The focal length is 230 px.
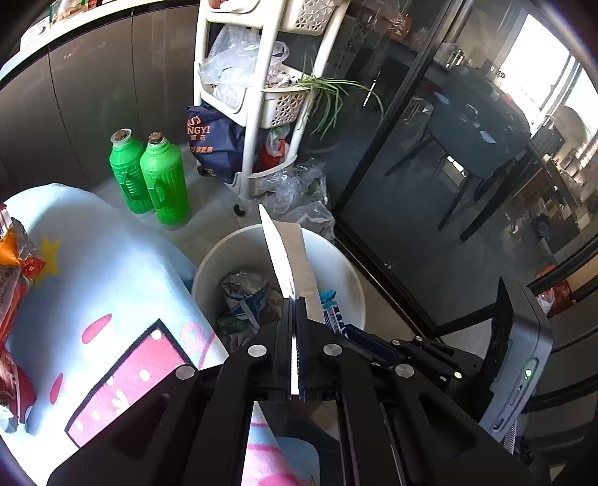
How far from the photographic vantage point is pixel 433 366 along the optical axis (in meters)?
0.131

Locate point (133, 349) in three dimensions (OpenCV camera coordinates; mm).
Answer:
(-95, 58, 103)

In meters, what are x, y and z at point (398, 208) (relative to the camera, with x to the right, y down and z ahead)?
(0.326, -0.131, 0.647)

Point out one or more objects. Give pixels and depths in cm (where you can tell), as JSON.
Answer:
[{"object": "white folded napkin", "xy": [286, 258], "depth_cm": 14.0}, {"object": "light blue cartoon cloth", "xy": [101, 284], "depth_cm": 11.5}, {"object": "white shelf cart", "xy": [261, 93], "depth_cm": 43.4}, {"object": "orange snack bag", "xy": [15, 261]}, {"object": "glass door", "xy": [429, 168]}, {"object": "white trash bin", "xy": [347, 269], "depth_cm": 28.1}]

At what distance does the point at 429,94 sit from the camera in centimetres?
37.1

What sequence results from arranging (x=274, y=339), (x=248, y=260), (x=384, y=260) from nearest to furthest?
(x=274, y=339)
(x=248, y=260)
(x=384, y=260)

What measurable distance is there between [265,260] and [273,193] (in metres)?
0.377

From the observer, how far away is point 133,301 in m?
0.117

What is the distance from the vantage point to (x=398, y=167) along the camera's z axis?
56.7 centimetres

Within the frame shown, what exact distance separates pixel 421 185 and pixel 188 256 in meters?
0.763

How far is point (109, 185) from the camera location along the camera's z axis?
74.7cm

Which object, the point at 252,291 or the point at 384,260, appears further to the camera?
the point at 384,260

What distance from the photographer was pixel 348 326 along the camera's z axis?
0.607ft

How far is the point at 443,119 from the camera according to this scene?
39.0cm

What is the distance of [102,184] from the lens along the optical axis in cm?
72.4

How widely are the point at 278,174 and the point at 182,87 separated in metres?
0.609

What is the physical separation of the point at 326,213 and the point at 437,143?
35.7cm

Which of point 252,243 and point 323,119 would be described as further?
point 323,119
